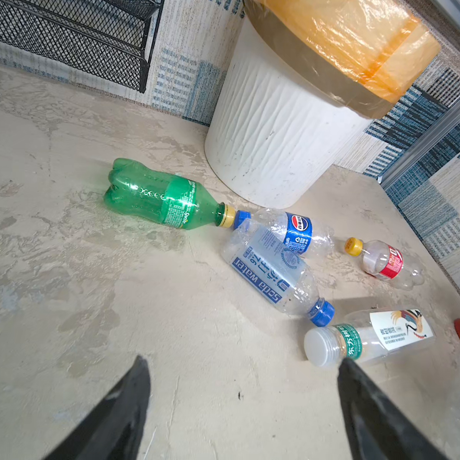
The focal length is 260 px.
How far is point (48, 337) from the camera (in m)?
0.219
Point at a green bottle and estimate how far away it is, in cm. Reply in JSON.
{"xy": [160, 196], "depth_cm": 30.0}
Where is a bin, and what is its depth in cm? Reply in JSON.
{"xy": [272, 131], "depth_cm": 36.4}
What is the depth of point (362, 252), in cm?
47.3
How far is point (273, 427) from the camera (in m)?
0.258
